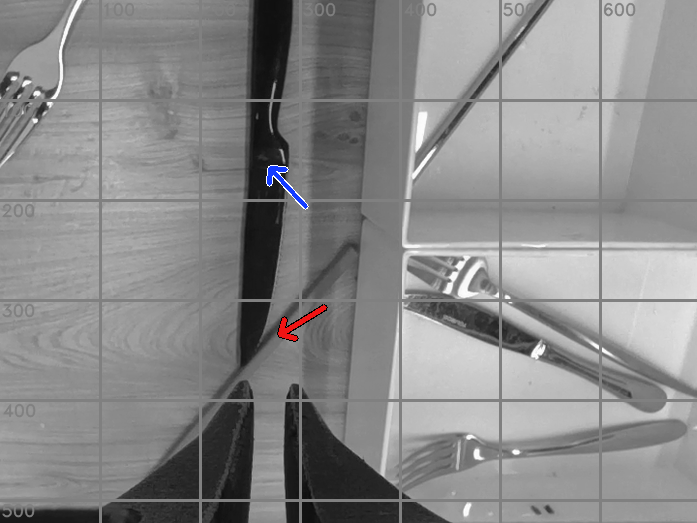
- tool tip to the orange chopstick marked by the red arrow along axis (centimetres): 12.6
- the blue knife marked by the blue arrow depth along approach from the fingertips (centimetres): 17.0
